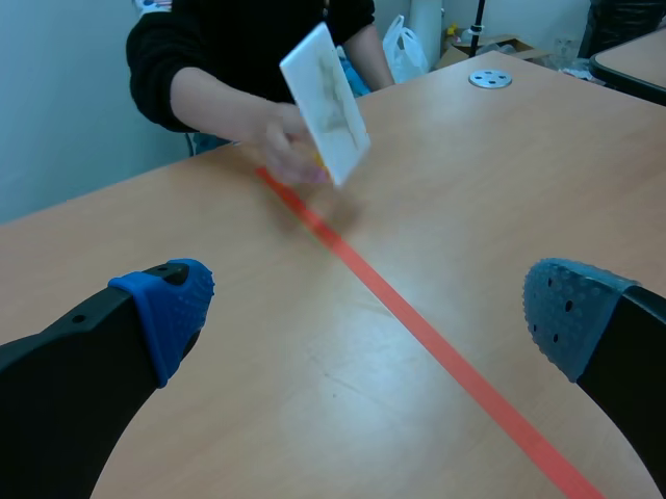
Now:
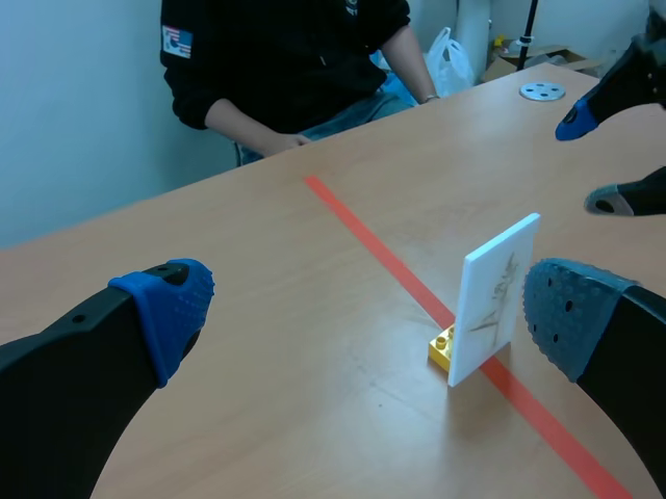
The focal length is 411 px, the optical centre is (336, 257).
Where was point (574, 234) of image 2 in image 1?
[521, 219]
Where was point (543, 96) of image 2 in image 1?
[491, 83]
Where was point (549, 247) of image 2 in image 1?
[498, 232]
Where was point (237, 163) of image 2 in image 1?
[190, 153]
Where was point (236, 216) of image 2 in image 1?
[185, 209]
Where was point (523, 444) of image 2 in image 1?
[474, 425]
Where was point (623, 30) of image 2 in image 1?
[567, 22]
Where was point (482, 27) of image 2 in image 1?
[435, 15]
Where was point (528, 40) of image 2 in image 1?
[478, 28]
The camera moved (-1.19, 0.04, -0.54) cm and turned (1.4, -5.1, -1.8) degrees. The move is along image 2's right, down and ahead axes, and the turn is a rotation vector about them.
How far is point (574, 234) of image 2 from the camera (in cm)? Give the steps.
Match in image 1: (521, 219)
Lens distortion: small
Corrected for the turn = (521, 219) rotated by (-1.4, 5.1, 1.8) degrees = (568, 234)
Disparity in x = 568 - 574 = -6 px, too small to triangulate
Depth: about 46.5 cm
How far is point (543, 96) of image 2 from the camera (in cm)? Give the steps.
Match in image 1: (491, 83)
Lens distortion: small
Corrected for the turn = (491, 83) rotated by (-1.4, 5.1, 1.8) degrees = (538, 94)
Disparity in x = 538 - 543 = -5 px, too small to triangulate
Depth: about 73.0 cm
